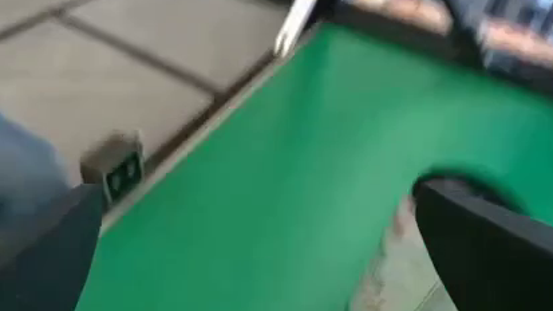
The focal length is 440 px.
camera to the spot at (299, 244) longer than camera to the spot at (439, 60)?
No
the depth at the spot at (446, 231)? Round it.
10 cm
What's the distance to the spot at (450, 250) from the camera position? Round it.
10 cm
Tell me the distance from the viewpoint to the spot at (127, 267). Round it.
37 cm
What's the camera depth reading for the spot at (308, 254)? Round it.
41 cm
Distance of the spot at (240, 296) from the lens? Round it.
36 cm
